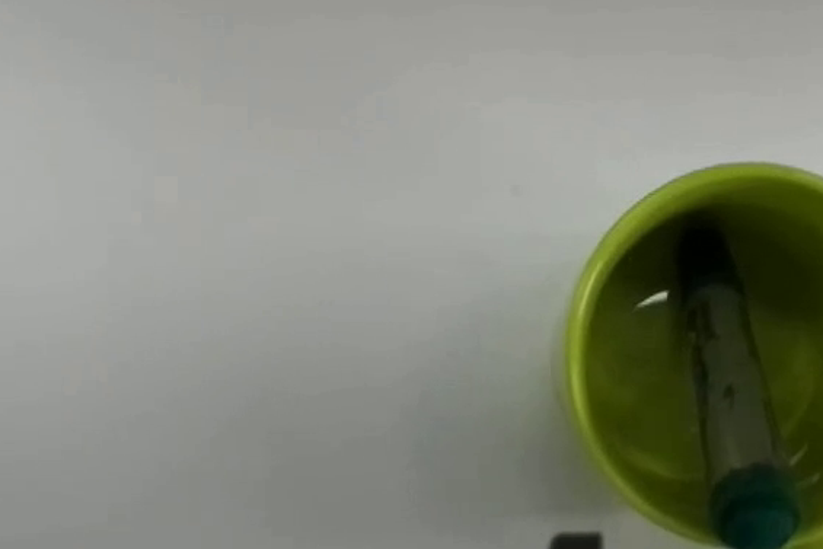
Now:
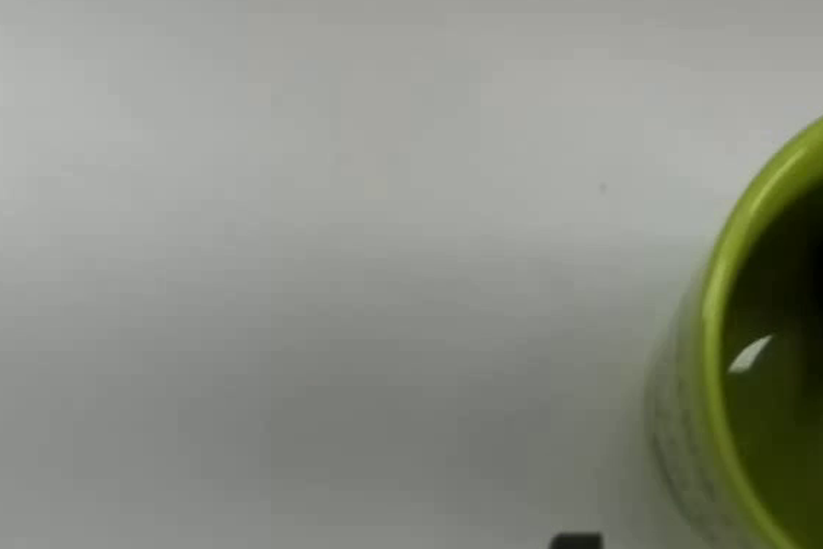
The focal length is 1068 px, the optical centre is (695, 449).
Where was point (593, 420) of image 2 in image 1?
[513, 375]
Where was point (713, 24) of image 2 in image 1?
[597, 50]
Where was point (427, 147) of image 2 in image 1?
[371, 161]
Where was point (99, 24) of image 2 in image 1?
[99, 68]
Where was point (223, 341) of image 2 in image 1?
[220, 322]
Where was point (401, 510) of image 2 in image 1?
[367, 449]
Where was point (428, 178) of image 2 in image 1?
[373, 186]
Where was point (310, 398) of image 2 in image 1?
[292, 365]
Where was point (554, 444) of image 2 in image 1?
[483, 395]
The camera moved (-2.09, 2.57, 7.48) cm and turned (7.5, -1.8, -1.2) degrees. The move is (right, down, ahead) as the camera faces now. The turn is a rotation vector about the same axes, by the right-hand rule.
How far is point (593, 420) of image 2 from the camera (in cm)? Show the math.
Same point in image 1: (513, 375)
Lens distortion: small
With the camera's turn undone = (513, 375) rotated by (-7.5, 1.8, 1.2) degrees = (548, 512)
Shift in y = 512 - 420 = 92 px
Pixels from centre = 512 - 449 = 63 px
Depth = (focal length · move down - pixels from centre · move ahead) / shift = (1068 · 2.57 - 63 · 7.48) / 92 = (2744.76 - 471.24) / 92 = 2273.52 / 92 = 24.7 cm
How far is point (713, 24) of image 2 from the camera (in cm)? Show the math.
Same point in image 1: (597, 50)
Lens distortion: small
With the camera's turn undone = (597, 50) rotated by (-7.5, 1.8, 1.2) degrees = (641, 202)
Shift in y = 202 - 24 = 178 px
Pixels from centre = 202 - 449 = -247 px
Depth = (focal length · move down - pixels from centre · move ahead) / shift = (1068 · 2.57 - (-247) · 7.48) / 178 = (2744.76 - (-1847.56)) / 178 = 4592.32 / 178 = 25.8 cm
